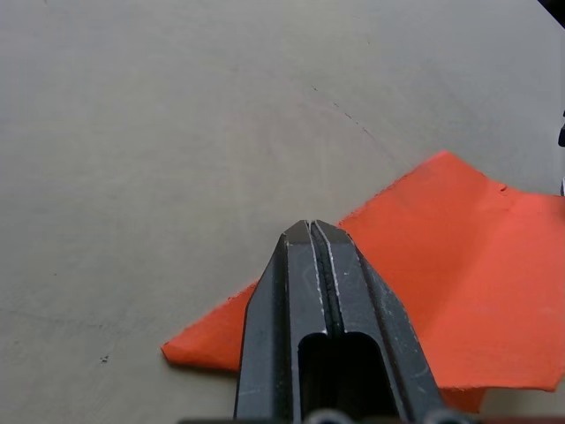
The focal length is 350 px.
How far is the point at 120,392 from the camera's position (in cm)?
7.6

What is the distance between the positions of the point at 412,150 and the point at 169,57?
0.10 m

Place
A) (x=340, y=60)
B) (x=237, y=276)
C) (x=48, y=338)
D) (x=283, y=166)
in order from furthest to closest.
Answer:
1. (x=340, y=60)
2. (x=283, y=166)
3. (x=237, y=276)
4. (x=48, y=338)

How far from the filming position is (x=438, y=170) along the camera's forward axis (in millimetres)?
135

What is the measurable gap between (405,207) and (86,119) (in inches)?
4.27

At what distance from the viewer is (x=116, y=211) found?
9.2cm

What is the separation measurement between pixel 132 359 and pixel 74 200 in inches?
1.68

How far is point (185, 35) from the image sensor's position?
0.13 m

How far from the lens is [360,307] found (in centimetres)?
6.2

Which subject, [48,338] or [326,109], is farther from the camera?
[326,109]

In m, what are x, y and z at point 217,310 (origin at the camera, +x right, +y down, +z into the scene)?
(-0.016, 0.025, 0.088)

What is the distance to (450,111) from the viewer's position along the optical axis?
0.594ft

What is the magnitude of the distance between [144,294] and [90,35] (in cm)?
8.3

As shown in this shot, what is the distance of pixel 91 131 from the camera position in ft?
0.33

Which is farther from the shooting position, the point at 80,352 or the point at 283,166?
the point at 283,166

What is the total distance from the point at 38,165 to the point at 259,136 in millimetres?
65

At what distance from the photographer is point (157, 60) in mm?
116

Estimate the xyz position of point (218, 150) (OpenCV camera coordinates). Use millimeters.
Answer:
(-20, -20, 113)

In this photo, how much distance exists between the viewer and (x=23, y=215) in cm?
8.2

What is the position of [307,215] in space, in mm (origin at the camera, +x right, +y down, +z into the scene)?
(9, 2, 115)

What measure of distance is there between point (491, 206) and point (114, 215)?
131 mm

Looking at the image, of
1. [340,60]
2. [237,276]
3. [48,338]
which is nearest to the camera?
[48,338]

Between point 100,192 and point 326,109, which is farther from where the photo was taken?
point 326,109
